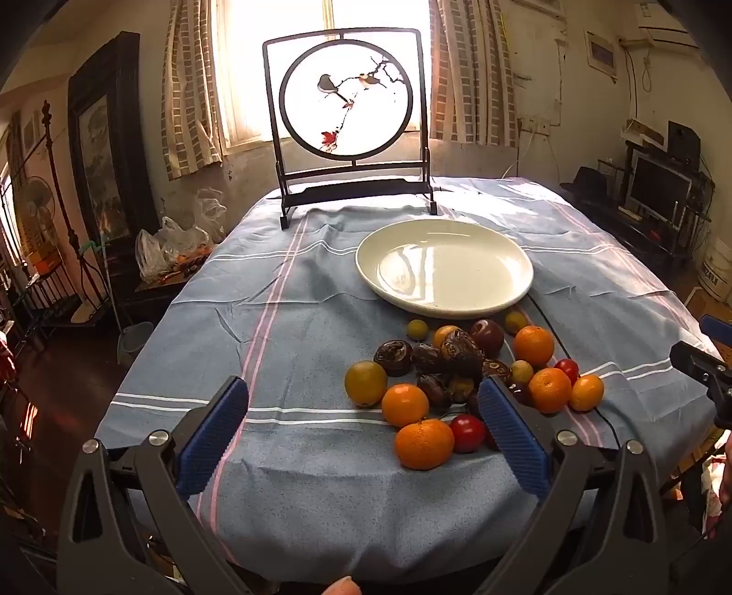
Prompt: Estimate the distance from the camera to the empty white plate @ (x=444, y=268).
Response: Approx. 40.7 centimetres

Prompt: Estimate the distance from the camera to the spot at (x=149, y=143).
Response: Approx. 103.7 centimetres

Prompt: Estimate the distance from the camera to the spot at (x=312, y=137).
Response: Approx. 54.8 centimetres

